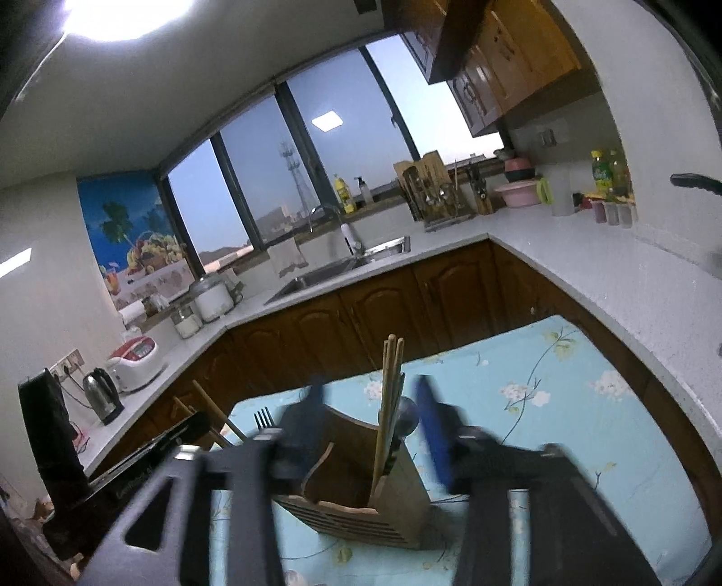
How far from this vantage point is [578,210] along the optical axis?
84.6 centimetres

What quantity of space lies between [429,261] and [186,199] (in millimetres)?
2134

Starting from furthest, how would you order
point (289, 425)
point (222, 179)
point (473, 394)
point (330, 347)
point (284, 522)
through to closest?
1. point (222, 179)
2. point (330, 347)
3. point (473, 394)
4. point (284, 522)
5. point (289, 425)

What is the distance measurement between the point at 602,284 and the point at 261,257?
1.938 m

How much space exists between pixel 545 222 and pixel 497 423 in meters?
0.893

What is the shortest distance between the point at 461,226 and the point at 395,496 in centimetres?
137.2

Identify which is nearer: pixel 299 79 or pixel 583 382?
pixel 583 382

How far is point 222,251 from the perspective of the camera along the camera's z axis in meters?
2.060

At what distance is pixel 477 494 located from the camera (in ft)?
0.182

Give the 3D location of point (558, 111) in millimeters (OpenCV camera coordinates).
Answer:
(866, -895, 779)

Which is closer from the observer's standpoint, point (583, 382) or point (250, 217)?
point (583, 382)

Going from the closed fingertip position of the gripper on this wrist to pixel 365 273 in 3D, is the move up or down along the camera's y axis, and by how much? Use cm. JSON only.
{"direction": "up", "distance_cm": 19.3}

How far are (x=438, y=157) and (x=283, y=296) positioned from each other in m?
1.169

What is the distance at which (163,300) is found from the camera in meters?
1.594

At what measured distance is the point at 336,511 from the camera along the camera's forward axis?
19.1 cm

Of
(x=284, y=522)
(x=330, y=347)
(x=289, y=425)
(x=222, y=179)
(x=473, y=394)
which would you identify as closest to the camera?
(x=289, y=425)

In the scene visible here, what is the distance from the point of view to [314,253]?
1.792 meters

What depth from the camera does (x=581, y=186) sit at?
89.4cm

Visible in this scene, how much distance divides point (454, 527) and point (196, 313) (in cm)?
193.2

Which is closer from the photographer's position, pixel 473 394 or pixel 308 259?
pixel 473 394

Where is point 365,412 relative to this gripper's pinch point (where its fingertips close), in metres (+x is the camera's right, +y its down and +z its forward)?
(-0.003, 0.144, 0.336)

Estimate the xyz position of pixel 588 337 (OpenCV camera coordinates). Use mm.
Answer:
(389, 50, 373)

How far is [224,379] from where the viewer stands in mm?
1327

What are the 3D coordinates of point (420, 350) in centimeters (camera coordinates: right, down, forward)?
(26.4, 20.4, 133.6)

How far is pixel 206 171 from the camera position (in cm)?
181.0

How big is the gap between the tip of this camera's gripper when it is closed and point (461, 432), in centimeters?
5.8

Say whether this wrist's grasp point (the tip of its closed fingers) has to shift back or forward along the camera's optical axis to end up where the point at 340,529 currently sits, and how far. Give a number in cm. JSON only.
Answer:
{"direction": "forward", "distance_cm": 9.8}
